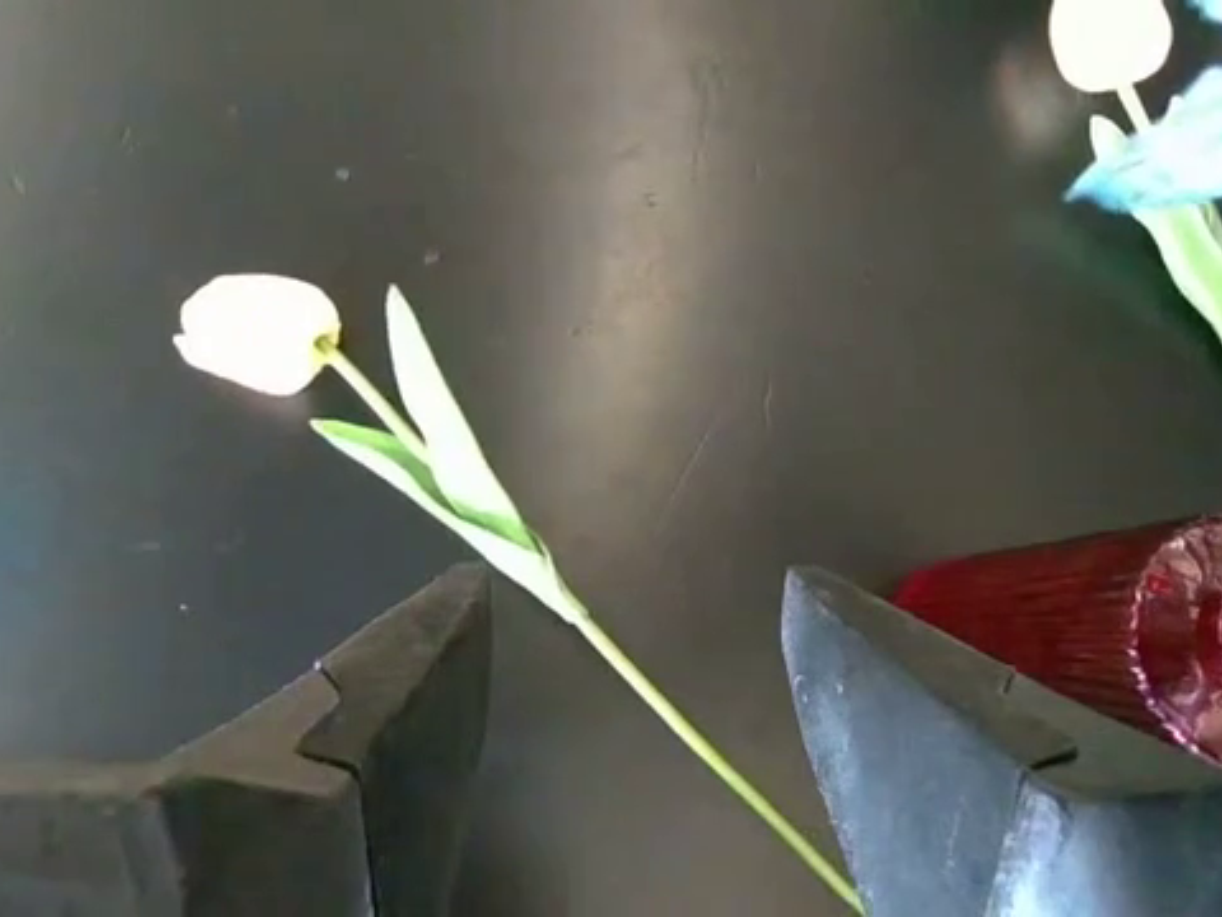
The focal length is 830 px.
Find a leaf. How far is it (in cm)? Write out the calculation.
Position in the image: (462, 472)
Edge pixels: (387, 328), (499, 537)
Size in pixels = sqrt((499 - 387)**2 + (537 - 328)**2) = 237 px
True size ~ 7.3 cm
Depth = focal length * true size / size in pixels = 830 * 7.3 / 237 = 25.6 cm
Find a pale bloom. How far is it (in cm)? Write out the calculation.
Position in the image: (258, 317)
Edge pixels: (185, 304), (320, 349)
Size in pixels = sqrt((320 - 185)**2 + (349 - 304)**2) = 142 px
True size ~ 4.5 cm
Depth = focal length * true size / size in pixels = 830 * 4.5 / 142 = 26.3 cm
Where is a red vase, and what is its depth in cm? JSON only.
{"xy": [1141, 615], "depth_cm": 15.9}
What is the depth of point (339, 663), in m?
0.075
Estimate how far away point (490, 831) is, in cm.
25.2
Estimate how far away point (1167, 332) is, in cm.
29.1
